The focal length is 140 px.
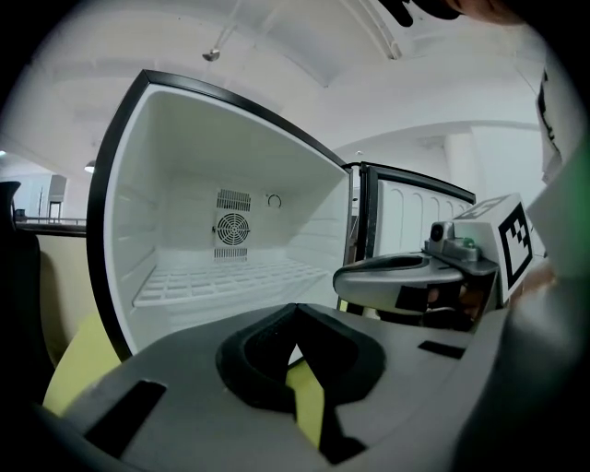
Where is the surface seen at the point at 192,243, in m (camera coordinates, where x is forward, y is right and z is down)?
(0.273, -0.236, 0.020)

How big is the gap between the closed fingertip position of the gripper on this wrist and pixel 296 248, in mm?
301

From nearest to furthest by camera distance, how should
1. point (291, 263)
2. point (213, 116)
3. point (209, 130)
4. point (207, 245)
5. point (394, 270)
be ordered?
point (394, 270), point (213, 116), point (209, 130), point (207, 245), point (291, 263)

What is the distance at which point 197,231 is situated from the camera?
11.01 inches

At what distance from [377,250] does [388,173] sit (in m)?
0.171

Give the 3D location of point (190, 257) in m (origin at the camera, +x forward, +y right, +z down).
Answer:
(0.272, -0.242, 0.052)

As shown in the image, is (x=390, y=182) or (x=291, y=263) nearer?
(x=390, y=182)

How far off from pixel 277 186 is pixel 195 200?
0.212 m

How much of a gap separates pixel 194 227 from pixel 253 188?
0.599 ft

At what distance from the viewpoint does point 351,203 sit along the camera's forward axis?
0.305 metres

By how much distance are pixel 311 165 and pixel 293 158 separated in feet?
0.141

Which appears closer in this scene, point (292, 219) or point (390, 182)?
point (390, 182)

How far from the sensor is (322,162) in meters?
0.251

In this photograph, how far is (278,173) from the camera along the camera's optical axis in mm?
304

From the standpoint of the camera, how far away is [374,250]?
27.2 centimetres

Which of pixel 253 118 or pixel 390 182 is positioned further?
pixel 390 182

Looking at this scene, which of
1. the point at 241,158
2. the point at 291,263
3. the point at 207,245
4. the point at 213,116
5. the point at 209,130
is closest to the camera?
the point at 213,116

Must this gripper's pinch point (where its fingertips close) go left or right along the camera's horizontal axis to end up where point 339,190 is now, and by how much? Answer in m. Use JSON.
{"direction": "right", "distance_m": 0.094}

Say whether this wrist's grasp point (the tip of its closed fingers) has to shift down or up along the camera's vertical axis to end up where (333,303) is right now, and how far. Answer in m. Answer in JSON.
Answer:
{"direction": "down", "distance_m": 0.116}

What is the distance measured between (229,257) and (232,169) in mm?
215

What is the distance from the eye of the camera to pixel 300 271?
325 millimetres

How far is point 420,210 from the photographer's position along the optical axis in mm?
264

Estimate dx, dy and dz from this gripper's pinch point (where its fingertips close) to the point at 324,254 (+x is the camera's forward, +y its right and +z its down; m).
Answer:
(0.229, 0.061, -0.004)

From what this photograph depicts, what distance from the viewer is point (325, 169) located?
27.6 centimetres

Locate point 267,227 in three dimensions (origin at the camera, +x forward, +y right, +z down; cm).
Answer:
(40.4, -8.4, -2.3)

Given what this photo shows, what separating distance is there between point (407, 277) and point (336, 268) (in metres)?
0.236

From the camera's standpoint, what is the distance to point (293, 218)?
1.382 ft
